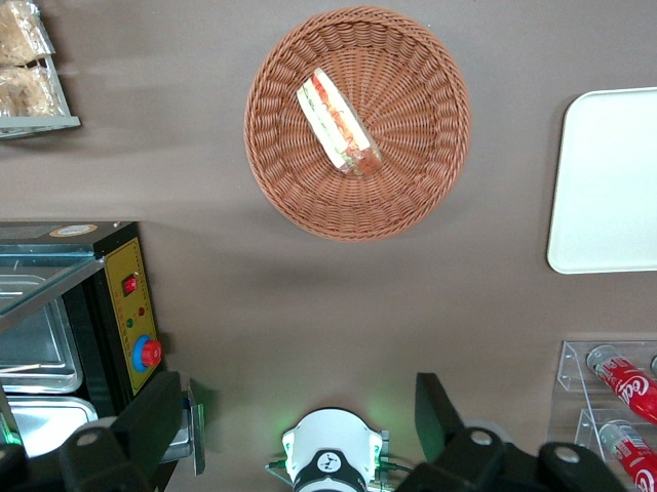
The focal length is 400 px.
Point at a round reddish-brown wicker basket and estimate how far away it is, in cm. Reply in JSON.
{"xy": [395, 72], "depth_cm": 52.6}
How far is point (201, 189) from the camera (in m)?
0.61
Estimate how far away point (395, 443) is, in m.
0.76
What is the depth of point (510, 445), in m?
0.11
